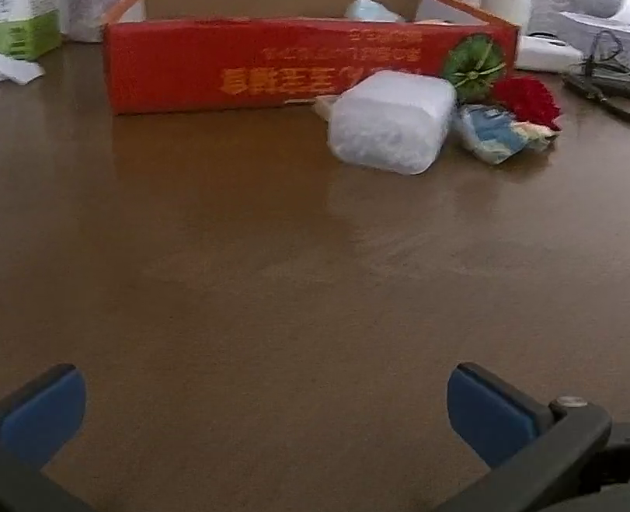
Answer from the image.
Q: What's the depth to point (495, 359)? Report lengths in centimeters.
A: 21.5 cm
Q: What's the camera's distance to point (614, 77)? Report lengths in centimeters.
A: 57.5 cm
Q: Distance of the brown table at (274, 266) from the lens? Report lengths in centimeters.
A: 26.0 cm
